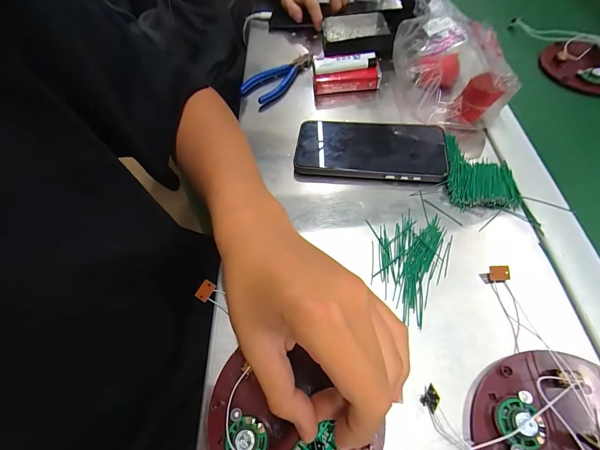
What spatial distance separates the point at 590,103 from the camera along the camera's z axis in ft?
1.291

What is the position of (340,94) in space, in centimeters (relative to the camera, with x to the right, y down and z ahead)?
(5.5, -17.8, 41.3)

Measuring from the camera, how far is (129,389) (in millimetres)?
315

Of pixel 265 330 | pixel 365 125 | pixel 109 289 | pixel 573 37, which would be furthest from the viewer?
pixel 573 37

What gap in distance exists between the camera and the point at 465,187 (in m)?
0.307

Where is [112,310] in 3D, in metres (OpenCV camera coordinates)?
(-0.193, 0.088, 0.313)

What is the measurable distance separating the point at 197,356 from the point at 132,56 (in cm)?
29.6

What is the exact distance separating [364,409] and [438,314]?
133mm

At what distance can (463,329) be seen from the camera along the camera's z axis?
0.245 meters

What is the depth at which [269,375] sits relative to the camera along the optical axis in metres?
0.180

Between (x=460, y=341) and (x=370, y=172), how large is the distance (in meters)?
0.177

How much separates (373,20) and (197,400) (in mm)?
570

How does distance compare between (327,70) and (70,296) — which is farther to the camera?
(327,70)

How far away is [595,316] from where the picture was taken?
0.246 m

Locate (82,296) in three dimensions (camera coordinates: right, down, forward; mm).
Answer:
(-216, 71, 301)

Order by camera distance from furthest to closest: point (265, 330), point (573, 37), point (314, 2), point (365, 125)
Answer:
point (314, 2) → point (573, 37) → point (365, 125) → point (265, 330)

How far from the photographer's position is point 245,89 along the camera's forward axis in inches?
17.01

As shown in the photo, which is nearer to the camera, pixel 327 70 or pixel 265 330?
pixel 265 330

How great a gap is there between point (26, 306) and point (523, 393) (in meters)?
0.419

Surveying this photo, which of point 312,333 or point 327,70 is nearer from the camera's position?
point 312,333

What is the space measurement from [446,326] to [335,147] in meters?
0.213

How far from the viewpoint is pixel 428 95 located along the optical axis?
1.122 feet

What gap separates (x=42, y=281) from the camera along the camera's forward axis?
0.286 metres
